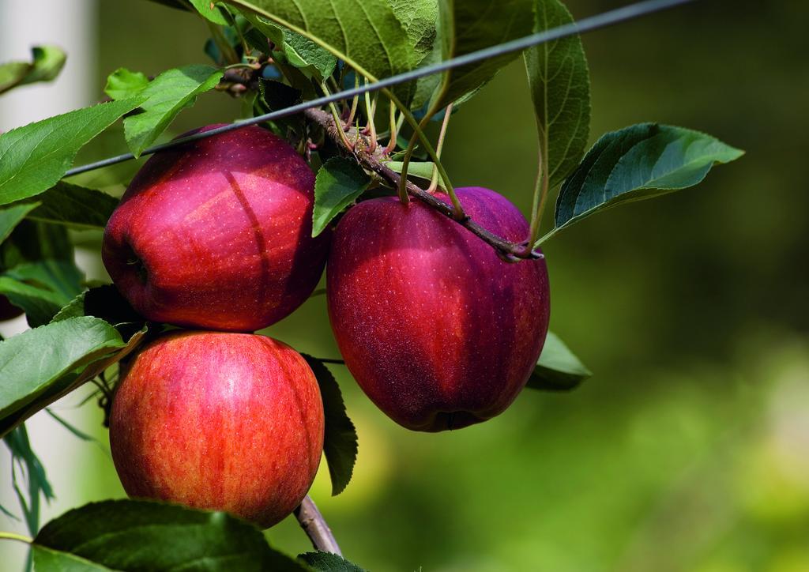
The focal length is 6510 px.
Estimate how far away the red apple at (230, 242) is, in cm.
208.5
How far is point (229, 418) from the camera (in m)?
2.075
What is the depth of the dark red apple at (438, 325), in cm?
207.9
